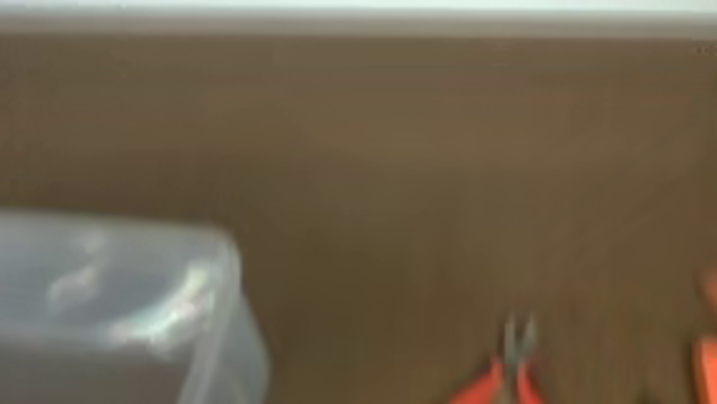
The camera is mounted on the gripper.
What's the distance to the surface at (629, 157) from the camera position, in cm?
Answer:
approximately 52.4 cm
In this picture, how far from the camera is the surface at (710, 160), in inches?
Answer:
approximately 20.1 in
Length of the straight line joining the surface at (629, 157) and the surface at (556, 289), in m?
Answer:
approximately 0.119 m
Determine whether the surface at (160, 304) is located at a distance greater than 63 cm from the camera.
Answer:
no
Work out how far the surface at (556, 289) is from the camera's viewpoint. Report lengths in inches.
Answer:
approximately 18.3 in
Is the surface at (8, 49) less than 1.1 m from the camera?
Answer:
yes
